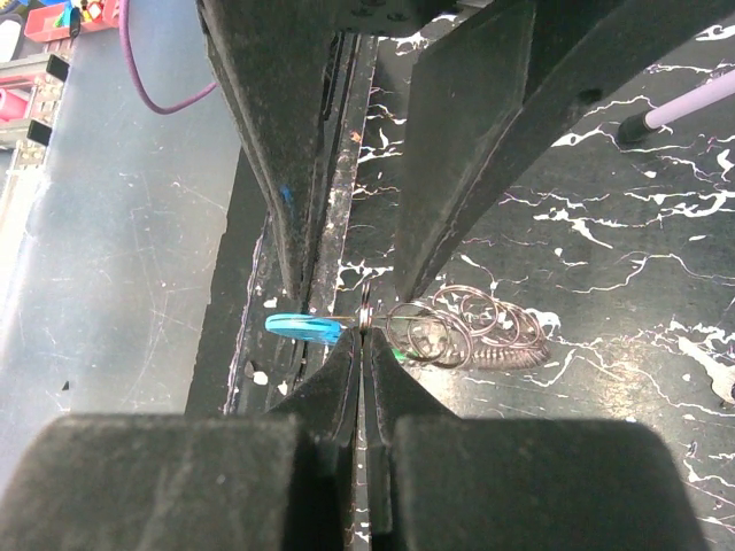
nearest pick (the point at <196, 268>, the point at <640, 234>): The point at <640, 234>
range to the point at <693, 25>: 7 cm
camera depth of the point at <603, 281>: 35 cm
